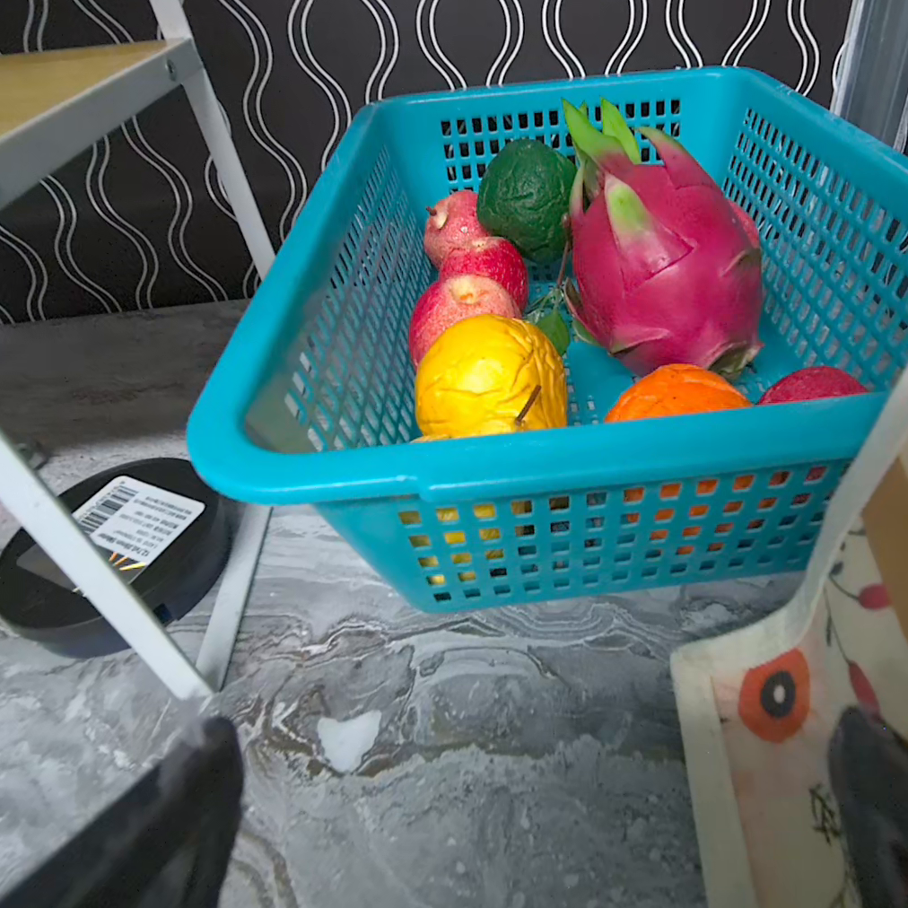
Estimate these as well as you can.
Q1. How much approach distance remains between the fingertips and the teal basket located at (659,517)?
A1. 84 mm

Q2. side-to-side offset of the teal basket from fingertips
A2. 37 mm right

